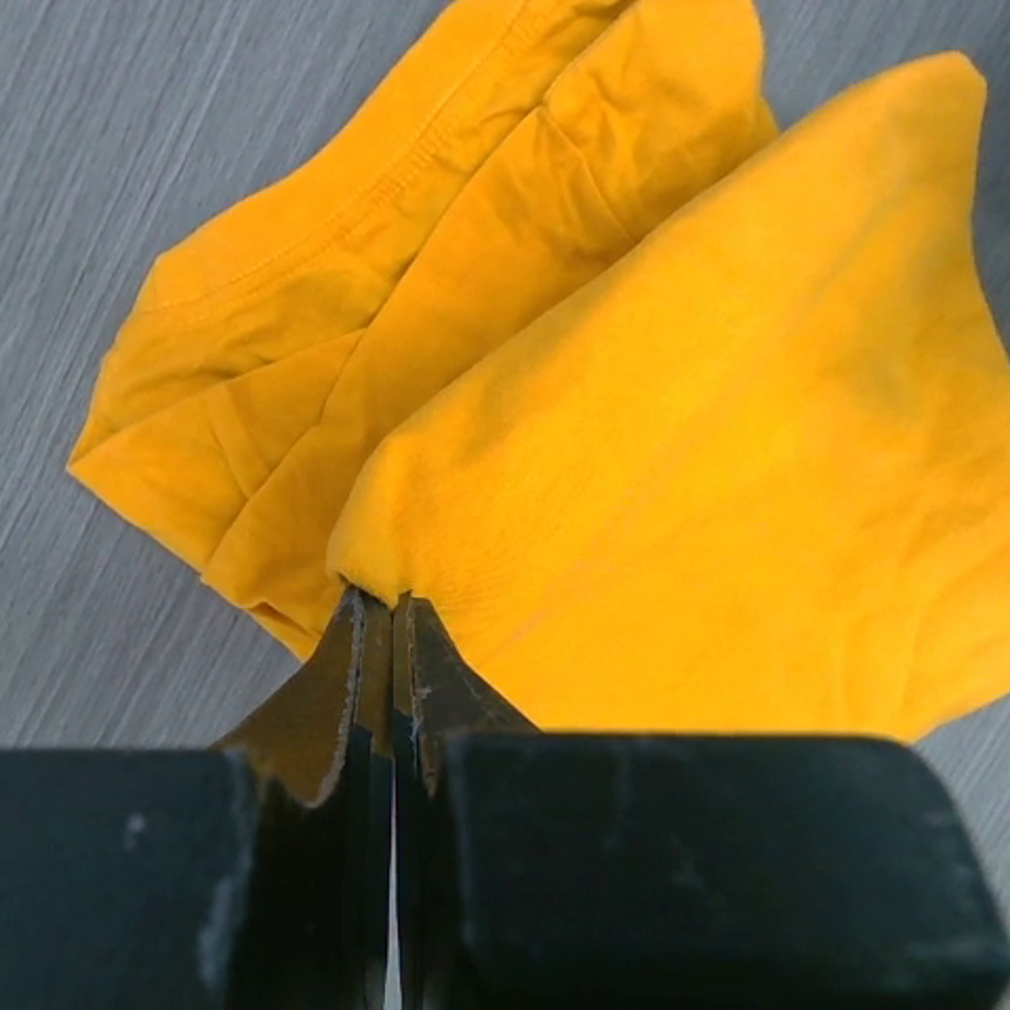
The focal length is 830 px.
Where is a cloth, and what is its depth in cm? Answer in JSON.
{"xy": [670, 388], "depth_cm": 21.1}
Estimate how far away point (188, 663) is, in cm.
28.6
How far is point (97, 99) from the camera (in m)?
0.268
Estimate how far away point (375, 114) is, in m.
0.253
